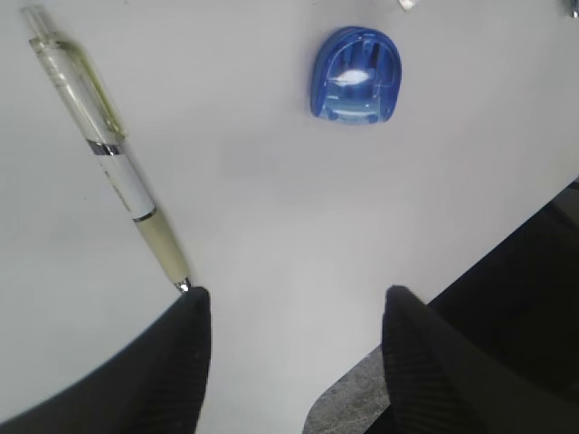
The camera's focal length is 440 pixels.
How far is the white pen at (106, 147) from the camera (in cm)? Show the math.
Physical size ≈ 1.5 cm
Edges: (94, 155), (125, 137)
Apparent size = √((125 - 94)² + (155 - 137)²) = 36 px
Depth = focal length · physical size / apparent size = 440 · 1.5 / 36 = 18.3 cm
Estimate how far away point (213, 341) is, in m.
0.25
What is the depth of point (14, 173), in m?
0.20
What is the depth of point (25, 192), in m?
0.20
